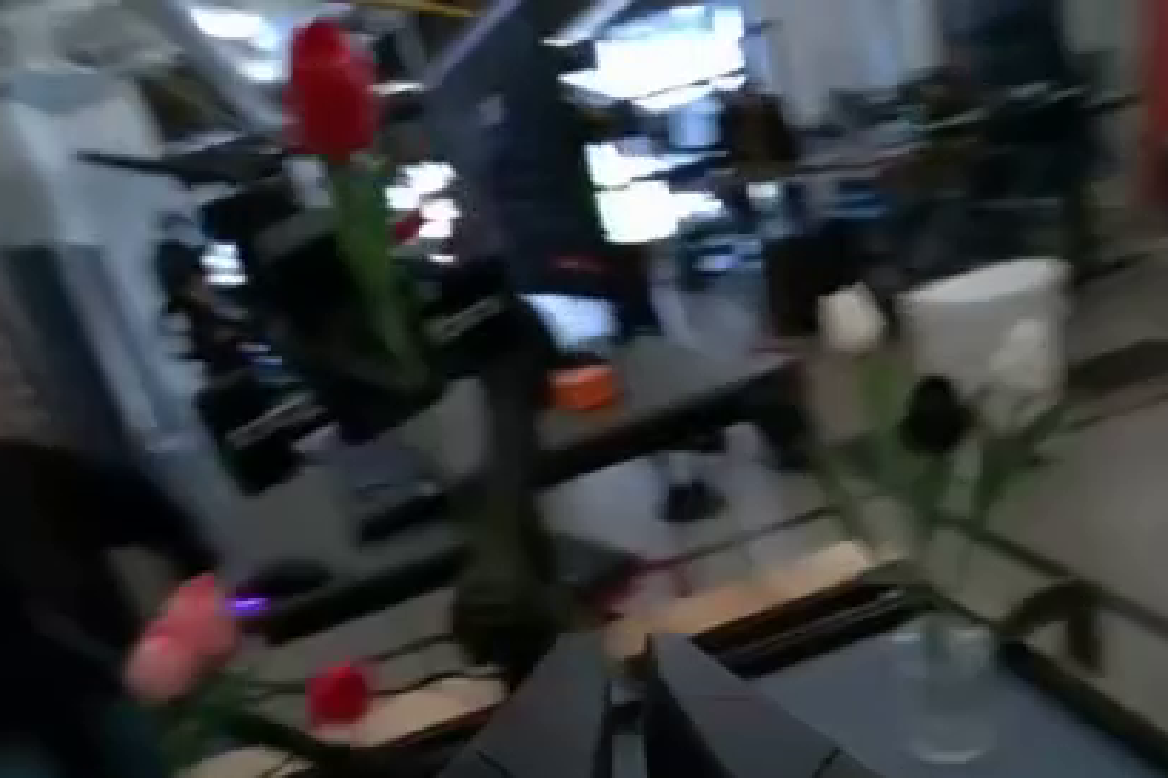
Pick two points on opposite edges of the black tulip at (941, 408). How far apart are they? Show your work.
Physical span ~ 4.0 cm
Edges: (924, 455), (951, 383)
Span in pixels = sqrt((951 - 924)**2 + (455 - 383)**2) = 77 px
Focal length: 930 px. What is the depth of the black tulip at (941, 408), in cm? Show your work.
Distance from the camera = focal length * physical span / span in pixels = 930 * 4.0 / 77 = 48.3 cm
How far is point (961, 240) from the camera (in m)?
4.606
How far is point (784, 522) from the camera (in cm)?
303.6
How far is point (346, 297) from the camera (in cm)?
49.9
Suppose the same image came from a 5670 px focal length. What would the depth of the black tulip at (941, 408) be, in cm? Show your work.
Distance from the camera = focal length * physical span / span in pixels = 5670 * 4.0 / 77 = 294.5 cm
